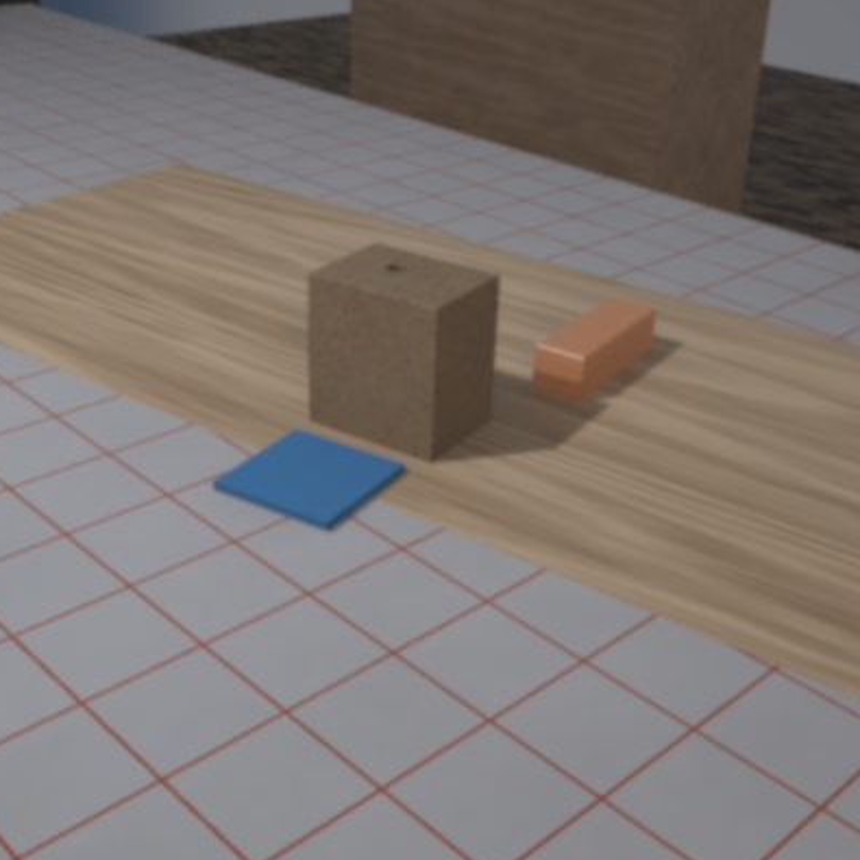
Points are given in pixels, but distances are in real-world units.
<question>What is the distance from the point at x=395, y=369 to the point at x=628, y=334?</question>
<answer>around 5.3 inches</answer>
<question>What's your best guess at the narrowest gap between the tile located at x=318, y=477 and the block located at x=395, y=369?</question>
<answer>around 0.5 inches</answer>
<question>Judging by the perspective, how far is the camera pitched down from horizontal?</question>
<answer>around 28°</answer>
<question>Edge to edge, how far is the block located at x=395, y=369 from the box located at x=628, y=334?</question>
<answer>around 1.5 inches</answer>
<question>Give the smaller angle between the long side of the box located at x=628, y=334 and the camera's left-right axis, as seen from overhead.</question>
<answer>around 56°</answer>
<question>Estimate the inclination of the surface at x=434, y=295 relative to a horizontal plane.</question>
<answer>around 1°</answer>
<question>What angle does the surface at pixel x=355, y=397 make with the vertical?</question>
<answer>around 0°</answer>
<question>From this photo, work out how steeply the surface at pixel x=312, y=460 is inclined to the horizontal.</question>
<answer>around 0°</answer>
